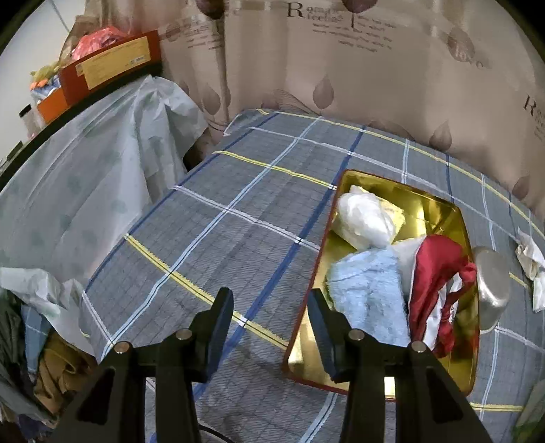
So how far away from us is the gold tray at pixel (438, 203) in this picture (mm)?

222 mm

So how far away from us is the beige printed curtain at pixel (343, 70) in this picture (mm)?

363 mm

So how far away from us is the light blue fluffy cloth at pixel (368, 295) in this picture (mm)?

166 mm

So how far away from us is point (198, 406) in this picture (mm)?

126 mm

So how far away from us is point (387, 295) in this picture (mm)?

156 mm

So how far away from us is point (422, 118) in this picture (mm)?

335 mm

